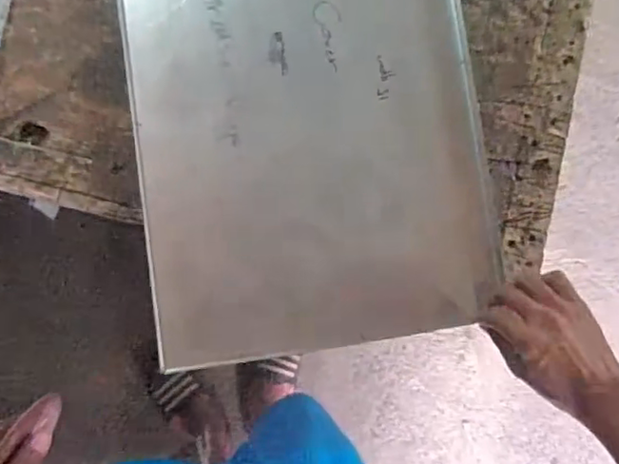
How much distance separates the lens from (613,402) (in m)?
0.48

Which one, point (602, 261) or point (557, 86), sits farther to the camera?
point (602, 261)

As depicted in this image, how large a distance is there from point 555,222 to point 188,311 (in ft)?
4.13

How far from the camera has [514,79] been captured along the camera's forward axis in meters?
0.64

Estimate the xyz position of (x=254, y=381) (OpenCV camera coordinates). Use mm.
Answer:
(-123, 335, 1313)

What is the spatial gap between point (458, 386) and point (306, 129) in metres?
1.02

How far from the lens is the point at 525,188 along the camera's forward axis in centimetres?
62.9

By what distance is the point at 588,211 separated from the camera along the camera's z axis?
1.54 m

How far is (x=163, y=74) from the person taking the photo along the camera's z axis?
1.871 ft

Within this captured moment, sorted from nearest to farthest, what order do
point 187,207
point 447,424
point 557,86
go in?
1. point 187,207
2. point 557,86
3. point 447,424

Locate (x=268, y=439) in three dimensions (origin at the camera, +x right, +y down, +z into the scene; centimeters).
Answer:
(-4.6, 23.5, 66.5)

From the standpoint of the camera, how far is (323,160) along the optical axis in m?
0.60

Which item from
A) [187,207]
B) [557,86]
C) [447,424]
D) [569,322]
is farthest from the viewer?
[447,424]

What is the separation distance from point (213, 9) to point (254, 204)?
0.655 feet

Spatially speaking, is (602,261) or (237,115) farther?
(602,261)

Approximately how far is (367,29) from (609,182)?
46.67 inches

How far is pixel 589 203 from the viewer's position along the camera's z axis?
153.6cm

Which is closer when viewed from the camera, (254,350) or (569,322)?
(569,322)

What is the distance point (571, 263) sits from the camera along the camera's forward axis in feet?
4.94

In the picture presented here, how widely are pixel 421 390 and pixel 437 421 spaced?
0.277 feet

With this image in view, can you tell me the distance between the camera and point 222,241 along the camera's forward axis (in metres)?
0.58

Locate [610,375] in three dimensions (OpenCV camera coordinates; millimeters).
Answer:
(256, 121, 499)

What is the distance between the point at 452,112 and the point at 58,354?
3.427 ft
